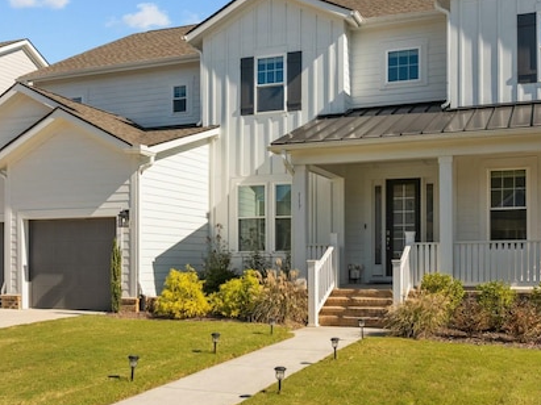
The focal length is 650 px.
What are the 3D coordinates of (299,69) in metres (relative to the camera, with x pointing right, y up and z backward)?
(0.72, 3.30, -15.88)

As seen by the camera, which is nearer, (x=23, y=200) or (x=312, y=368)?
(x=312, y=368)

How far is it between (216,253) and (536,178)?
7.67 meters

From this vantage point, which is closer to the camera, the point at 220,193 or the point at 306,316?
the point at 306,316

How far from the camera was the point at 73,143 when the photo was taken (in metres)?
15.8

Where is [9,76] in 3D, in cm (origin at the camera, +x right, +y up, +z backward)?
(-964, 469, -2484)

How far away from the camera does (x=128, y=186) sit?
15.0 meters

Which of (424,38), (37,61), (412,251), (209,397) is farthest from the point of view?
(37,61)

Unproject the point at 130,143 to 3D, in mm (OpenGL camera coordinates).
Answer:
(-3042, 1292, -14492)

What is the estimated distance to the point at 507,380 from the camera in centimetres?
760

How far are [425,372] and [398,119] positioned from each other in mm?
7010

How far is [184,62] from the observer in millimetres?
18004

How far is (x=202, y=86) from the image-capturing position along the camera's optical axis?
17.1 metres

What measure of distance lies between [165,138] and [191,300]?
3.97 m

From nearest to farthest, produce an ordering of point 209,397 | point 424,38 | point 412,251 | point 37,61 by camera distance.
point 209,397 → point 412,251 → point 424,38 → point 37,61

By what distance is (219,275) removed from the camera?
1503cm

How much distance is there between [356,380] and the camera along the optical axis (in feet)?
25.4

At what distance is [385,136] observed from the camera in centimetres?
1269

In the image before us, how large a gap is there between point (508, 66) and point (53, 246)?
11.5 m

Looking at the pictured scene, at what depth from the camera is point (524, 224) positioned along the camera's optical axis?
13.5 metres

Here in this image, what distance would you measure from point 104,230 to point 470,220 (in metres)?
8.49

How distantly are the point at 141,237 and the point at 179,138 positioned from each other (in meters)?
2.47

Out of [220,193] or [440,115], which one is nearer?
[440,115]
